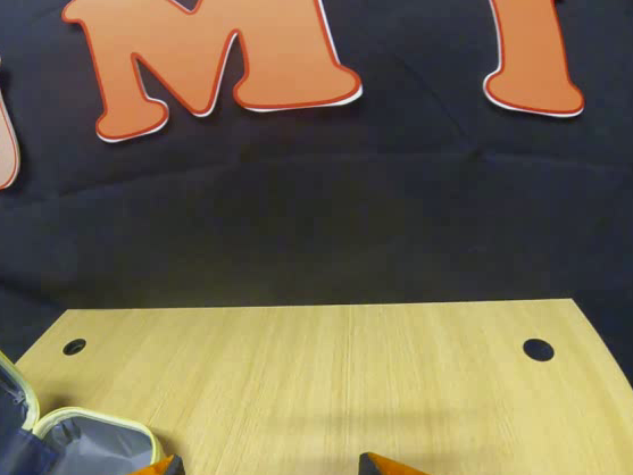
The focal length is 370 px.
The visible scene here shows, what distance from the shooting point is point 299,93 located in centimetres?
42.5

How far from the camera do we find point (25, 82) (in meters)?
0.382

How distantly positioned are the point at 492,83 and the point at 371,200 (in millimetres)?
262

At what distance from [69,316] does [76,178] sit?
17.38 inches

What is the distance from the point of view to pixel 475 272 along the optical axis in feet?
1.868

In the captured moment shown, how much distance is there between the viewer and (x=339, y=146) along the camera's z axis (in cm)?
46.6

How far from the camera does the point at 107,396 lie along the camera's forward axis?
1.533 feet

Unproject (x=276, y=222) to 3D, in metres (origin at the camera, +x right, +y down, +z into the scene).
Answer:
(-0.057, -0.026, 0.537)

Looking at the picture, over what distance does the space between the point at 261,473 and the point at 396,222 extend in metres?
0.422

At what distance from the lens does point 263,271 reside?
594 mm

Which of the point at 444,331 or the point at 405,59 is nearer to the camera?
the point at 405,59

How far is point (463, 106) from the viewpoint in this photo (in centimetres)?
42.2

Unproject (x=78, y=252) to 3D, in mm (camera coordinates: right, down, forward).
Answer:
(-437, 13, 579)

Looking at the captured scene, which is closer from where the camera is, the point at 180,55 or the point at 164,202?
the point at 180,55

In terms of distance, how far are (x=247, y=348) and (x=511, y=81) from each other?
0.613 metres

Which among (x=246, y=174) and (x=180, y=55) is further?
(x=246, y=174)

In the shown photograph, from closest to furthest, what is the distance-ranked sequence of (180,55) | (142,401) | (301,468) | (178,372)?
1. (301,468)
2. (180,55)
3. (142,401)
4. (178,372)

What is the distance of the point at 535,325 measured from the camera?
54.8cm

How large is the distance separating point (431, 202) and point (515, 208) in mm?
138

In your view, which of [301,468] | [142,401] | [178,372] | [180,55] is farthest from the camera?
[178,372]

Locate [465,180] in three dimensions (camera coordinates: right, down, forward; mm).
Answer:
(209, -99, 482)

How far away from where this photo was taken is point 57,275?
24.08 inches

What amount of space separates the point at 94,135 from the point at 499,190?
0.585m
